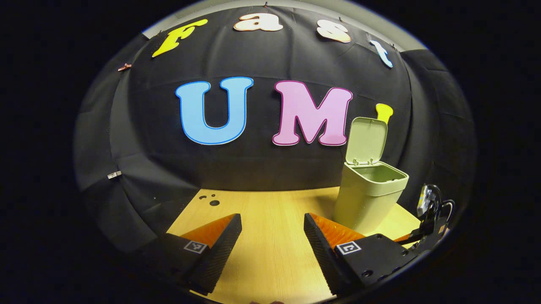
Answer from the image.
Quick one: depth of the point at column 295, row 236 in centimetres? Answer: 40.0 centimetres
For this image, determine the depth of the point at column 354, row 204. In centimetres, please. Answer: 33.4 centimetres
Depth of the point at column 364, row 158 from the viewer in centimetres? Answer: 44.7 centimetres
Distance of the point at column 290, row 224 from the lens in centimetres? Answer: 46.9 centimetres
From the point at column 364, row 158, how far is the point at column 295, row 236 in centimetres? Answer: 42.9 centimetres
